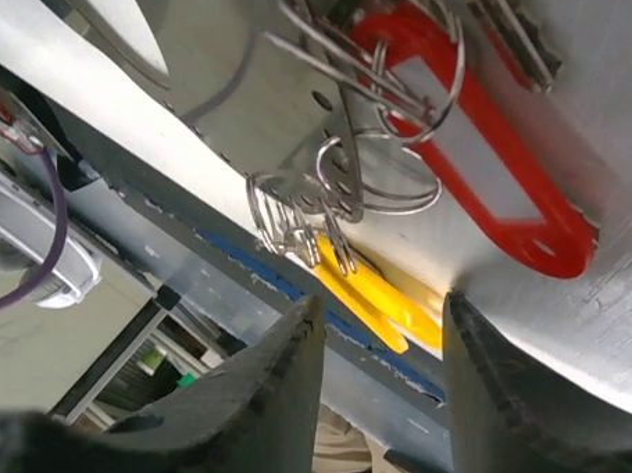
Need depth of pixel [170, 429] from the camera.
Around 0.070 metres
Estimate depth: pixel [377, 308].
Around 0.170 metres
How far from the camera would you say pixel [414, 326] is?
Around 0.160 metres
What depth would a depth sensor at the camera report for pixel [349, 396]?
Around 0.467 metres
